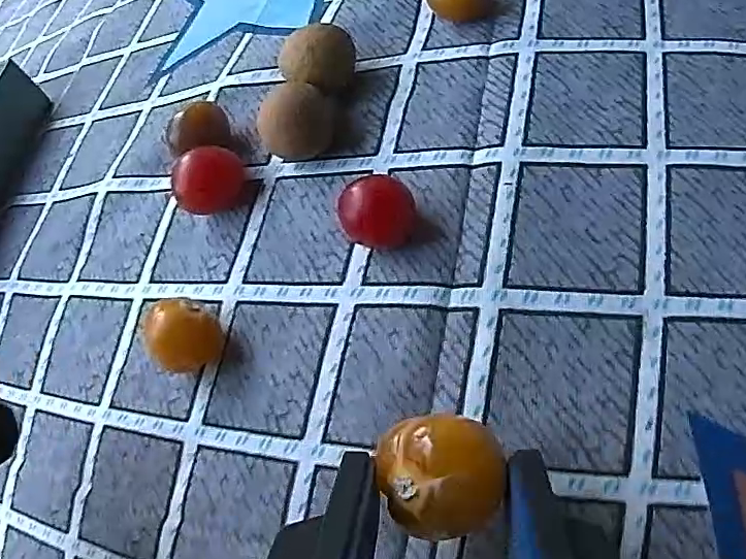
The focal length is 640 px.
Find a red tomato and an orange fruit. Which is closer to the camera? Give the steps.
Red tomato: at (376, 206), depth ≈ 15.9 cm
Orange fruit: at (439, 466), depth ≈ 10.8 cm
Compare the depths: 10.8 < 15.9
Closer: orange fruit
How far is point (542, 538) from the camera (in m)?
0.088
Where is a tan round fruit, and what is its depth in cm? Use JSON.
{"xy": [318, 53], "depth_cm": 18.5}
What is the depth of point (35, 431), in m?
0.184
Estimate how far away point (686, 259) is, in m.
0.145
